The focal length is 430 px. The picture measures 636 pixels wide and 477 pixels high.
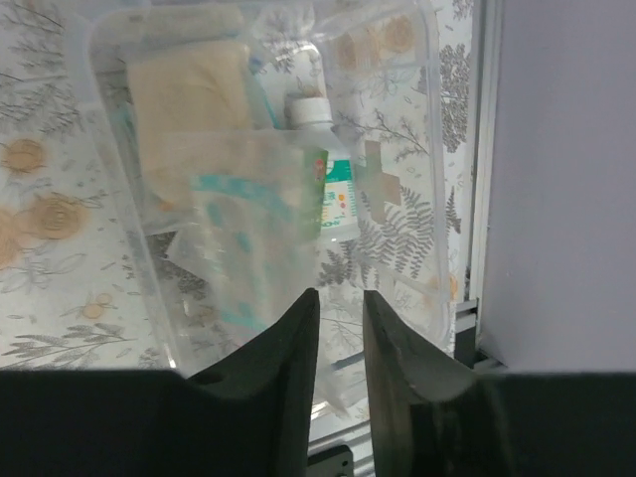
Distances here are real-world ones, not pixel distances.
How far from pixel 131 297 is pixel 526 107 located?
0.387m

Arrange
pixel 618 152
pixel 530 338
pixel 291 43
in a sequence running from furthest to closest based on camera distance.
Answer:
pixel 530 338 → pixel 618 152 → pixel 291 43

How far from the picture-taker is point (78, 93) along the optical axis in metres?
0.265

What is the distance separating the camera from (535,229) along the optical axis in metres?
0.427

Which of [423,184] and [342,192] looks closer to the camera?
[342,192]

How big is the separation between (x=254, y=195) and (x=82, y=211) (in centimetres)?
11.6

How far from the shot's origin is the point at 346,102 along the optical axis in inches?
13.13

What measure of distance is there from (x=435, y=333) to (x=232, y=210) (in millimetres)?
270

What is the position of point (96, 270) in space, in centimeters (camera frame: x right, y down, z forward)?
(-14.7, 2.2, 29.4)

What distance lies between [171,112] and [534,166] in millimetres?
339

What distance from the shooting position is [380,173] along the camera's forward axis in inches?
14.21

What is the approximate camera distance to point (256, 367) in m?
0.080

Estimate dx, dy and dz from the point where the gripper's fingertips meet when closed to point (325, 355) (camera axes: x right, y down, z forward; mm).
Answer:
(-1, 85, 238)

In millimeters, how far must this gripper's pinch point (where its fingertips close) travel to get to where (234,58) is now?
172

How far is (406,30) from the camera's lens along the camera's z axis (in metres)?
0.337

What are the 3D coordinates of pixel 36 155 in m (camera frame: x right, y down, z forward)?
(-0.168, -0.049, 0.265)

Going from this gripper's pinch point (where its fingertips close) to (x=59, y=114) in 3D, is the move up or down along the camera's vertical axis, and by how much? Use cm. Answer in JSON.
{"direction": "up", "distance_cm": 9.4}

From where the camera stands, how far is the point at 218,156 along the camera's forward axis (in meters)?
0.250

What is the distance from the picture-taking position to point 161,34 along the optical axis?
0.898ft

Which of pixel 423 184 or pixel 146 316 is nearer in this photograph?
pixel 146 316

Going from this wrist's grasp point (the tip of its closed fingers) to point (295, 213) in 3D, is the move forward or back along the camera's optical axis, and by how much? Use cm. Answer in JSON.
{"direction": "forward", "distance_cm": 11.5}

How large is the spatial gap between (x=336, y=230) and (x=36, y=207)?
0.187 m

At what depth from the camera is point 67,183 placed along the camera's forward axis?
0.275 metres

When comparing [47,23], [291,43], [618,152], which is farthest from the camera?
[618,152]

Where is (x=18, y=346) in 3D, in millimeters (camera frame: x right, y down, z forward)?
(-194, 70, 287)

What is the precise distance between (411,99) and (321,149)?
0.123 metres

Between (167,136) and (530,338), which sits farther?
(530,338)
